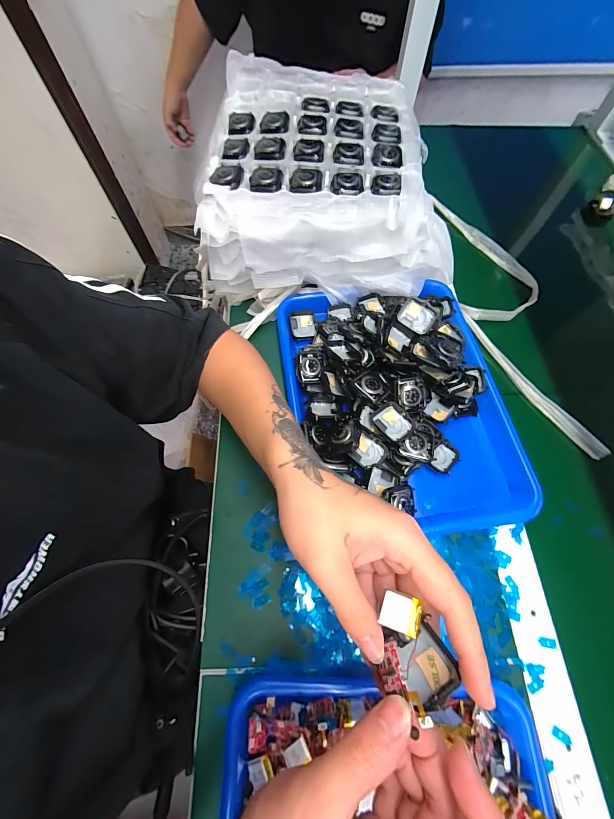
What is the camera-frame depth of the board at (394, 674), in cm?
17.1
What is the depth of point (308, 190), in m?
0.413
